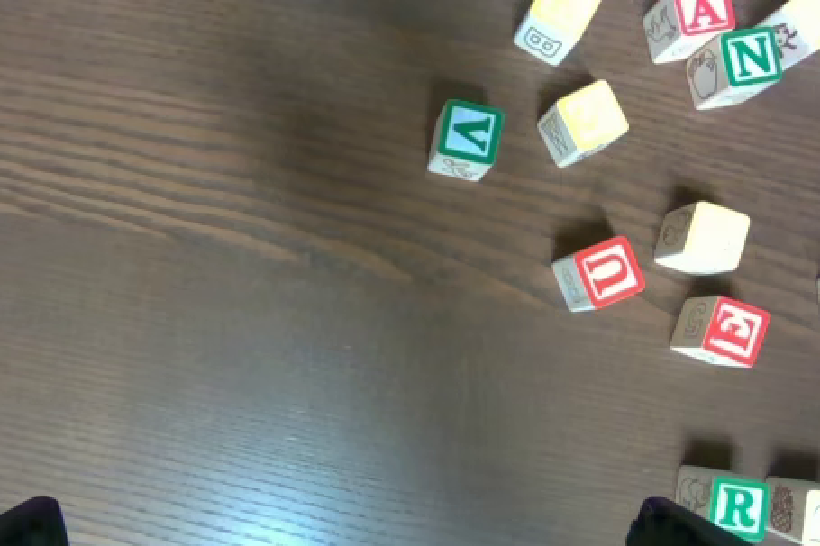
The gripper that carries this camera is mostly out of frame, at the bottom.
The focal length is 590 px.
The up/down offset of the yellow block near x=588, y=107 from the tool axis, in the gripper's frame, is 4.1 cm up.
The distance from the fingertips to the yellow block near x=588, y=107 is 28.2 cm.
